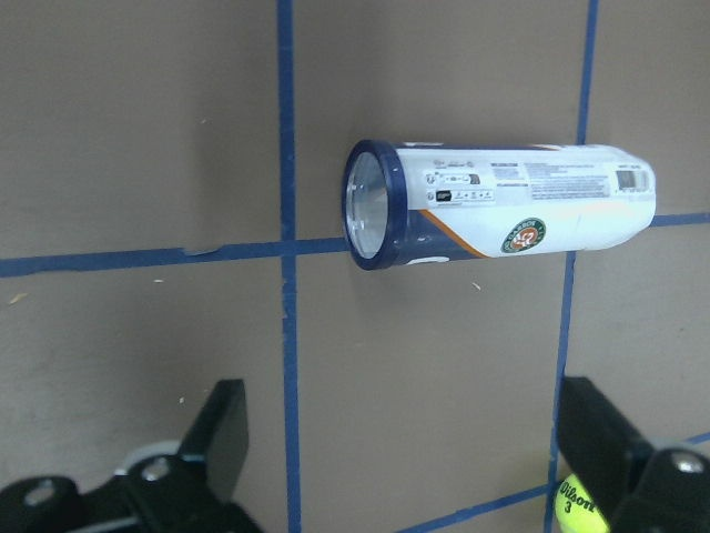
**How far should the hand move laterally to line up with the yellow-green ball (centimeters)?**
16.3 right

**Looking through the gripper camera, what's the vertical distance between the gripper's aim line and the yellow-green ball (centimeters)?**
22.2 down

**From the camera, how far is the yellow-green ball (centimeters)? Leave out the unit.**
43.3

